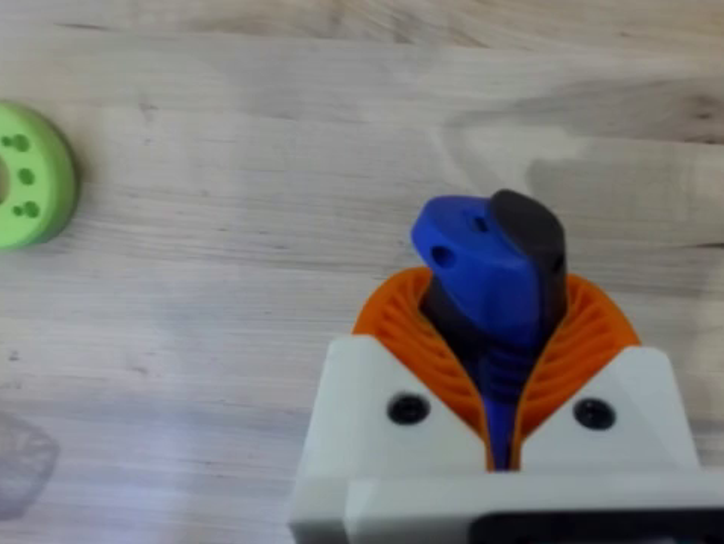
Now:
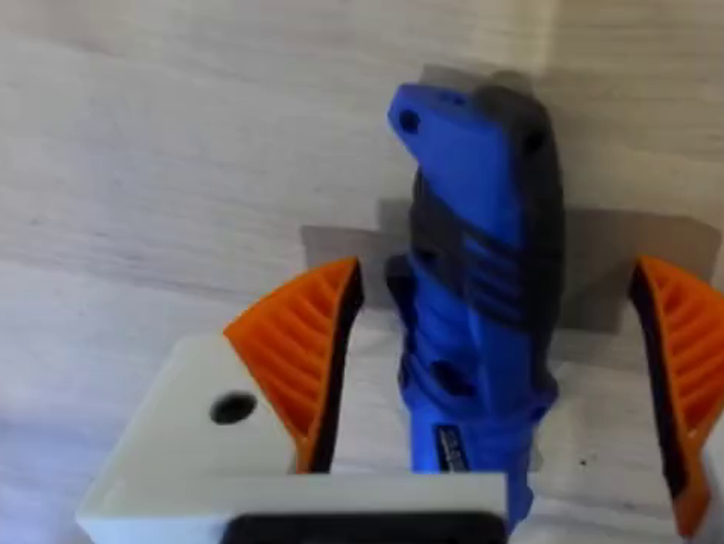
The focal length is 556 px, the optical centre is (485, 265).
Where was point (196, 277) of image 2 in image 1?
[317, 254]
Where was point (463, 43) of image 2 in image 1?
[474, 92]
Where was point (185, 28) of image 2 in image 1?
[331, 101]
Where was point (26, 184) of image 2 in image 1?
[223, 203]
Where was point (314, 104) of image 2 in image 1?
[397, 133]
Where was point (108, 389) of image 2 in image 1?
[241, 360]
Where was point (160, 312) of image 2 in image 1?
[289, 285]
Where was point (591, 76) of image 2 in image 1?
[540, 101]
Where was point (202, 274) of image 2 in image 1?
[321, 252]
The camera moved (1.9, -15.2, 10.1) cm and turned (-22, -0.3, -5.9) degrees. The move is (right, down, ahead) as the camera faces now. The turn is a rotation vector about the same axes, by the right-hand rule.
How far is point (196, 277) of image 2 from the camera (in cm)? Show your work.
In image 1: (317, 254)
Lens distortion: small
Corrected for the turn = (317, 254) rotated by (22, 0.3, 5.9) degrees = (319, 8)
Shift in y = 8 - 277 = -269 px
Pixels from centre = 8 - 265 = -257 px
Depth = (focal length * move down - pixels from centre * move ahead) / shift = (556 * (-15.2) - (-257) * 10.1) / (-269) = (-8451.2 - (-2595.7)) / (-269) = -5855.5 / (-269) = 21.8 cm
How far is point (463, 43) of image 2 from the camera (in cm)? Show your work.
In image 1: (474, 92)
Lens distortion: small
Corrected for the turn = (474, 92) rotated by (22, 0.3, 5.9) degrees = (510, -190)
Shift in y = -190 - 43 = -233 px
Pixels from centre = -190 - 265 = -455 px
Depth = (focal length * move down - pixels from centre * move ahead) / shift = (556 * (-15.2) - (-455) * 10.1) / (-233) = (-8451.2 - (-4595.5)) / (-233) = -3855.7 / (-233) = 16.5 cm
